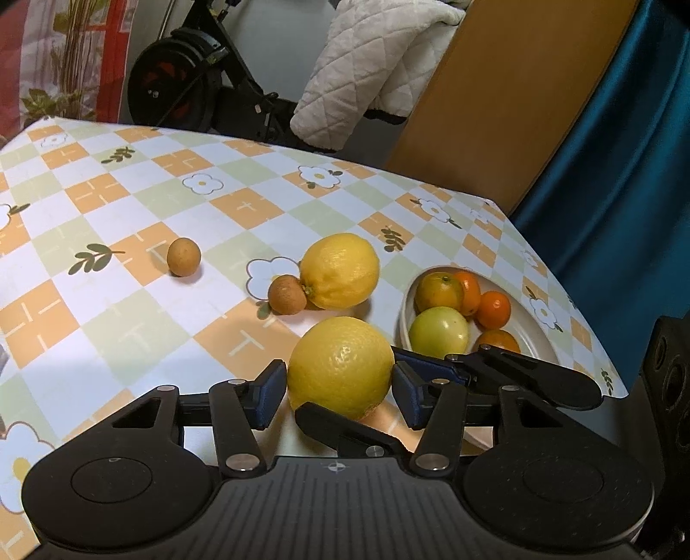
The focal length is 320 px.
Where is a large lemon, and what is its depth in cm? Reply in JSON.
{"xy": [339, 269], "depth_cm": 21.5}
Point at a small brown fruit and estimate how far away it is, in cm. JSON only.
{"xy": [286, 294], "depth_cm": 21.5}
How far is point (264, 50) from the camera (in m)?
1.01
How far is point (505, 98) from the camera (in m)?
0.50
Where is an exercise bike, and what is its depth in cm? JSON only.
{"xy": [176, 88], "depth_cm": 87.9}
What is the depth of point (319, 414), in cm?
12.0
